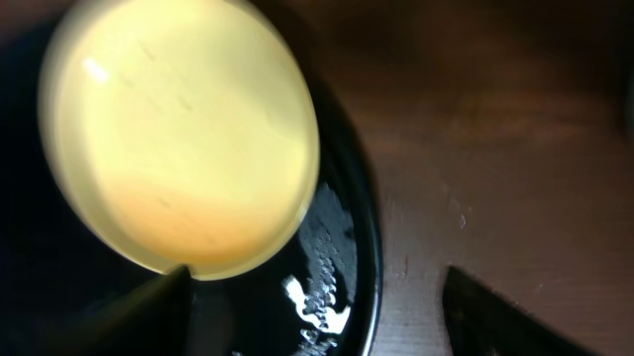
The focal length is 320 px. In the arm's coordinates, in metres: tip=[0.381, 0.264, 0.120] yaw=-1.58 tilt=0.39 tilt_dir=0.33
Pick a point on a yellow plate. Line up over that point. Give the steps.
Yellow plate: at (179, 123)
Going straight down, the gripper lands at: (339, 218)
Error right in the image ≈ -0.112 m
Error up in the image ≈ 0.064 m
Image right, in the arm's axes = (cos(yaw), sin(yaw)) = (cos(-1.58), sin(-1.58)) = (-0.009, -1.000)
Image up, in the arm's axes = (-sin(yaw), cos(yaw)) = (1.000, -0.009)
Move = error right * image right + error up * image up = -0.112 * (-0.009, -1.000) + 0.064 * (1.000, -0.009) = (0.065, 0.111) m
New position = tip + move = (0.381, 0.264) + (0.065, 0.111) = (0.446, 0.375) m
Distance to move = sqrt(0.065^2 + 0.111^2) = 0.129 m
Lined up to begin with (within 0.02 m)? 0.129 >= 0.02, so no
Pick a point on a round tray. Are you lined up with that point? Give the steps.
Round tray: at (295, 308)
Going straight down, the gripper lands at: (339, 218)
Error right in the image ≈ -0.030 m
Error up in the image ≈ -0.065 m
Image right, in the arm's axes = (cos(yaw), sin(yaw)) = (cos(-1.58), sin(-1.58)) = (-0.009, -1.000)
Image up, in the arm's axes = (-sin(yaw), cos(yaw)) = (1.000, -0.009)
Move = error right * image right + error up * image up = -0.030 * (-0.009, -1.000) + (-0.065) * (1.000, -0.009) = (-0.065, 0.031) m
New position = tip + move = (0.381, 0.264) + (-0.065, 0.031) = (0.316, 0.295) m
Distance to move = sqrt((-0.065)^2 + 0.031^2) = 0.072 m
Lined up (within 0.02 m)? 0.072 >= 0.02, so no
